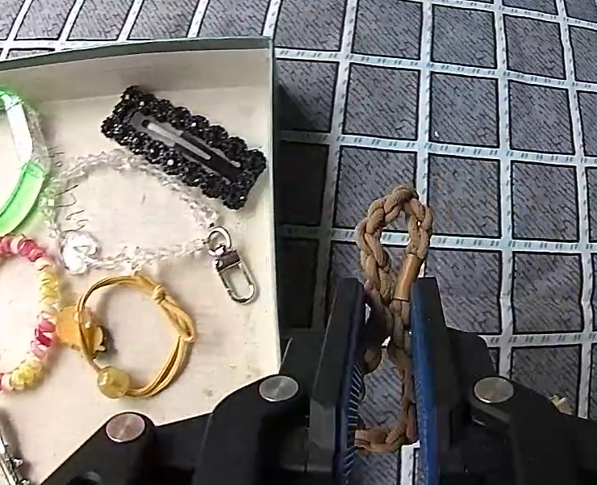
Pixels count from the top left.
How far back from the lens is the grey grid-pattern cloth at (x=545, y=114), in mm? 217
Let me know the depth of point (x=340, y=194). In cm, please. 21.4
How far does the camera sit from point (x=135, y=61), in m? 0.206
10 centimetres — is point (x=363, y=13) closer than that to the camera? no
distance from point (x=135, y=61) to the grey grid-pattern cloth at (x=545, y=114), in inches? 7.8
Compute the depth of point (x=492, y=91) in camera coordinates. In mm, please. 220
